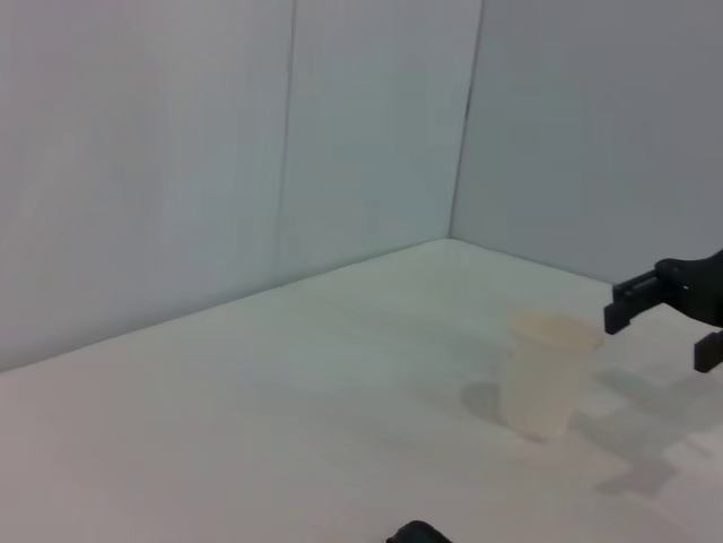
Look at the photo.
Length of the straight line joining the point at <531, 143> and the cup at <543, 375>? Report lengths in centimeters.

Approx. 51.7cm.

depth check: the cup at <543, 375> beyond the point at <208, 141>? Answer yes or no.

No.

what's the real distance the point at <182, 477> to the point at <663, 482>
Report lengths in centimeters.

Approx. 32.1cm.

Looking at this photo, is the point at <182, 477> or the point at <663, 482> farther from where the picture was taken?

The point at <663, 482>.

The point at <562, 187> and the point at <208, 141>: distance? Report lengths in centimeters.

Approx. 51.4cm.

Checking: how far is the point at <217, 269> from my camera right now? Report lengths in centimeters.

Approx. 65.7cm.

